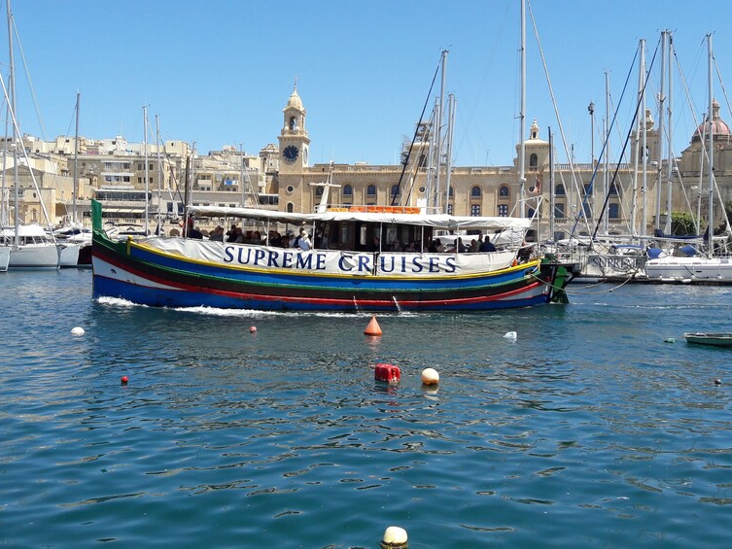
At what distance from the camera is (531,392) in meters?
14.1

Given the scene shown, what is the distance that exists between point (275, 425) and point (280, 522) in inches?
139

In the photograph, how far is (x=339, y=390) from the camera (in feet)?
45.5

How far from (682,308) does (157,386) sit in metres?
22.4

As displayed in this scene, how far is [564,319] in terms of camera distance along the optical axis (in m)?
25.3

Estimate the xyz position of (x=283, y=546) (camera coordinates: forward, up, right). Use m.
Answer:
(7.41, -2.33, -0.71)

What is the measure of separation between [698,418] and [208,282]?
15.0 metres

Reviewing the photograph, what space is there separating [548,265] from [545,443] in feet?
57.9

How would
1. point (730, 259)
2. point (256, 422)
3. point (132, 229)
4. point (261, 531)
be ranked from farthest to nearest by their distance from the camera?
point (132, 229) > point (730, 259) > point (256, 422) > point (261, 531)

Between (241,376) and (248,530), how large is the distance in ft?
23.8

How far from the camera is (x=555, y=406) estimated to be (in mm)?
12984

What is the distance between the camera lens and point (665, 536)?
25.6ft

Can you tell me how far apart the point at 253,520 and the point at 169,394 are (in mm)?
5719

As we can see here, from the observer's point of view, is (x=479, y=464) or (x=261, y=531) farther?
(x=479, y=464)

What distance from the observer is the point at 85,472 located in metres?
9.25

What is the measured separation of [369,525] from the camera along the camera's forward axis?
788 centimetres

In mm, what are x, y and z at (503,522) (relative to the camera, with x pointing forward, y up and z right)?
(8061, -2303, 1273)

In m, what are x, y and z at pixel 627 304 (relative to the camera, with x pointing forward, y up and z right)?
(31.81, -1.10, 9.57)

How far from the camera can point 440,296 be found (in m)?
25.4

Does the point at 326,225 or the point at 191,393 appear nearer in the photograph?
the point at 191,393

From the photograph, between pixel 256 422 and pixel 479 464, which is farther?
pixel 256 422

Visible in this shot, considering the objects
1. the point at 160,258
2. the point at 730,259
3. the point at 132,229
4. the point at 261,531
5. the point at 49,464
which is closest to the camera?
the point at 261,531

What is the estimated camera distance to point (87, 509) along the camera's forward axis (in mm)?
8152
